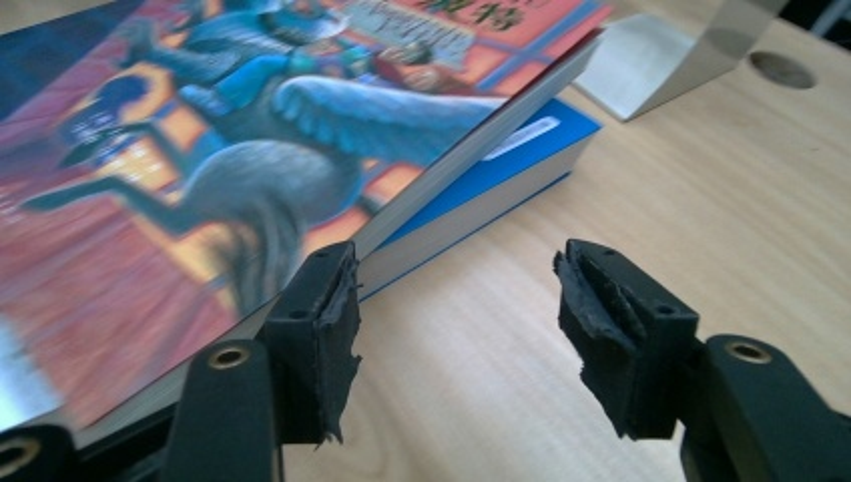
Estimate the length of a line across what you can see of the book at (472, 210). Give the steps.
Real span: about 12.7 cm
Edges: (370, 296), (585, 115)
Apparent span = sqrt((585 - 370)^2 + (296 - 115)^2) = 281 px
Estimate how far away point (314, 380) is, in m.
0.070
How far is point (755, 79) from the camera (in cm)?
31.3
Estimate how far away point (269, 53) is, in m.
0.180
